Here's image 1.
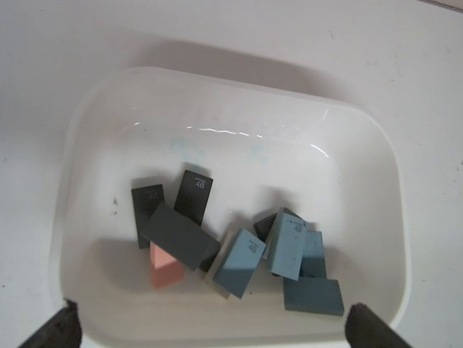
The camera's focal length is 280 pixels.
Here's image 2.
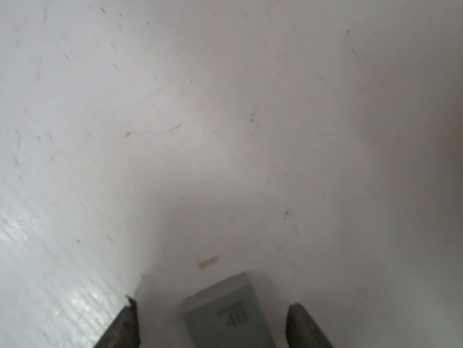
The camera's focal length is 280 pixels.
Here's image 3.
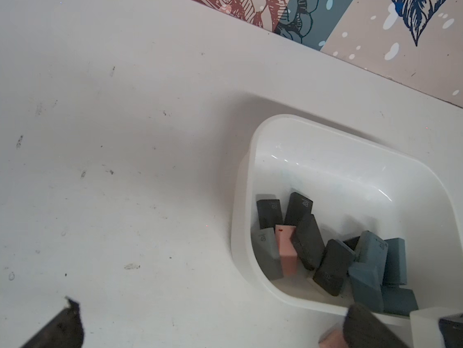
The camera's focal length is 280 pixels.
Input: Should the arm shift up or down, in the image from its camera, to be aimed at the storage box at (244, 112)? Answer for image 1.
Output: up
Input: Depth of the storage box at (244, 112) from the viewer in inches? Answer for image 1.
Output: 8.8
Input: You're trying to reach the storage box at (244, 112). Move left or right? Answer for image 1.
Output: right
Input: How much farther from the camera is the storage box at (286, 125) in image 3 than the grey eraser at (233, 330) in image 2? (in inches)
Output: 7.7
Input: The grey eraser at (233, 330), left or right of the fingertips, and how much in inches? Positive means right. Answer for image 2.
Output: 0.3
